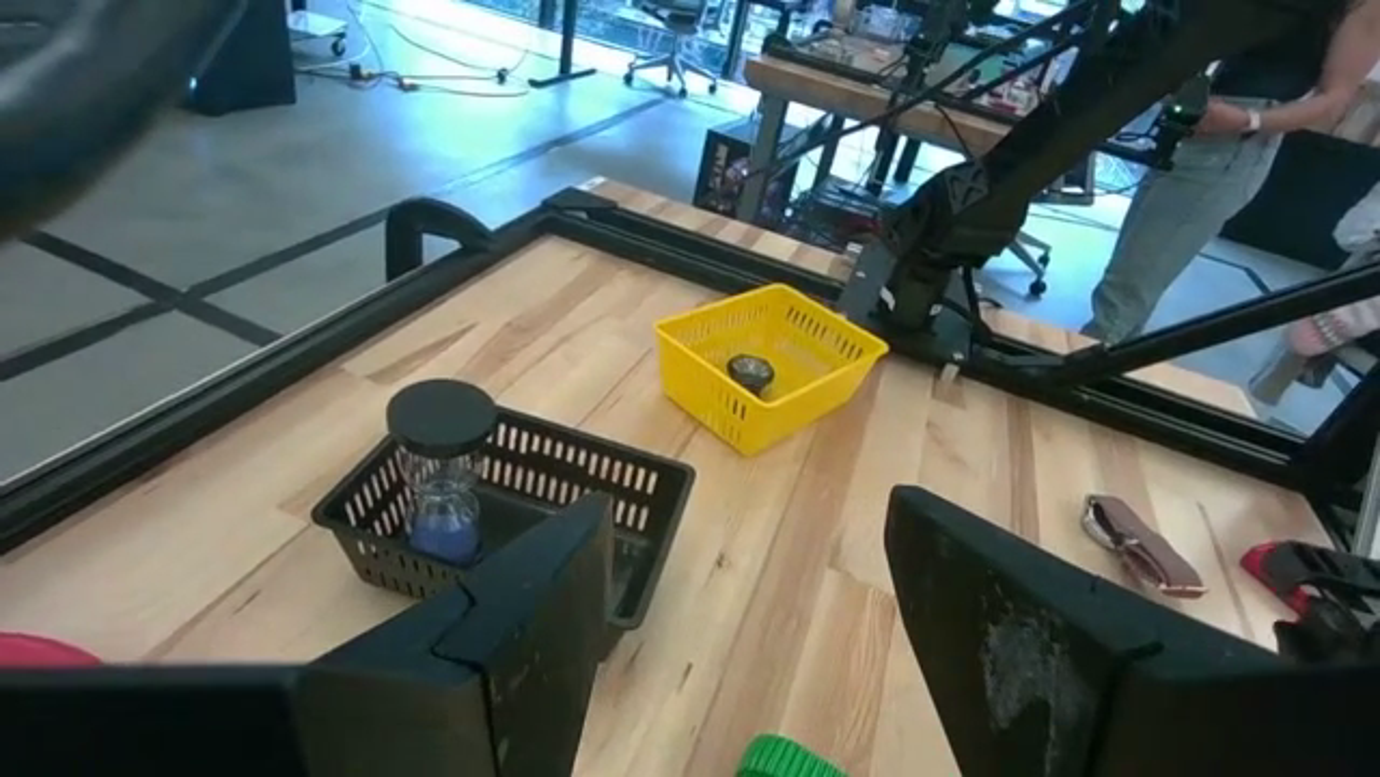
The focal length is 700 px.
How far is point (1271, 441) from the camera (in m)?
0.612
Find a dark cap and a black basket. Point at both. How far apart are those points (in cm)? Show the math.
Dark cap: pixel (443, 411), depth ≈ 30.6 cm
Black basket: pixel (548, 462), depth ≈ 39.3 cm
Difference in the image plane ≈ 4.2 cm
Depth difference = 39.3 − 30.6 = 8.7 cm
Total distance = √(difference in the image plane² + depth difference²) = √(4.2² + 8.7²) = 9.7 cm
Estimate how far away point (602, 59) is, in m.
4.875
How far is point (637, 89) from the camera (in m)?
4.730
